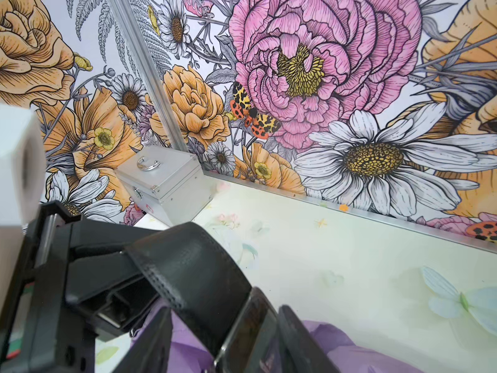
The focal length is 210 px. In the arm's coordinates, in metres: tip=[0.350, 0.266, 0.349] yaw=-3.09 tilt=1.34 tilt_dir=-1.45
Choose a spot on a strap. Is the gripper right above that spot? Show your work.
Strap: at (189, 268)
Where the gripper would land: (225, 314)
Gap right in the picture: about -0.015 m
Gap up in the picture: about 0.016 m
Picture right, in the arm's axes = (cos(yaw), sin(yaw)) = (cos(-3.09), sin(-3.09)) = (-0.999, -0.052)
Picture up, in the arm's axes = (-sin(yaw), cos(yaw)) = (0.052, -0.999)
Move = gap right * picture right + gap up * picture up = -0.015 * (-0.999, -0.052) + 0.016 * (0.052, -0.999) = (0.016, -0.015) m
New position = tip + move = (0.350, 0.266) + (0.016, -0.015) = (0.366, 0.251) m
Distance to move = sqrt(0.016^2 + (-0.015)^2) = 0.022 m
Lined up (within 0.02 m)? 0.022 >= 0.02, so no
